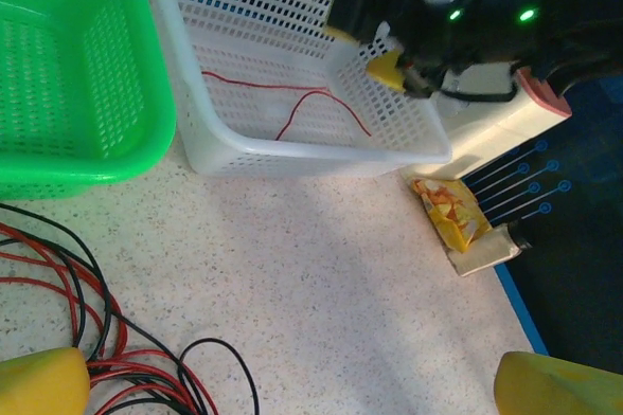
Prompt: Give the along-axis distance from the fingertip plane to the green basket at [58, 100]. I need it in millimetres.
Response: Close to 290 millimetres.

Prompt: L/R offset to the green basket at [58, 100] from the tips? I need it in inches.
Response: Probably 8 inches left.

